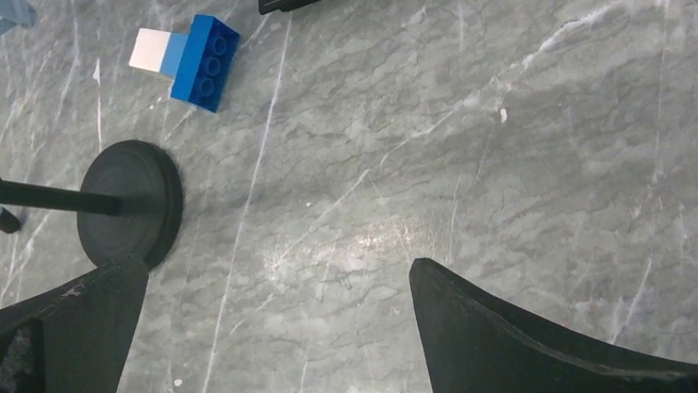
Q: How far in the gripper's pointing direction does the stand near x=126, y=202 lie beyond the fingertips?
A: 16.1 centimetres
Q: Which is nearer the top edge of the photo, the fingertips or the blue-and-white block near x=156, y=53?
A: The blue-and-white block near x=156, y=53
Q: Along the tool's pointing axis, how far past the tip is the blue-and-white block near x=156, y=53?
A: 23.7 centimetres
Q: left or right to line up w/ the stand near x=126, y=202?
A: Left
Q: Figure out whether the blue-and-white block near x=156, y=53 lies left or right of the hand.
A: Left
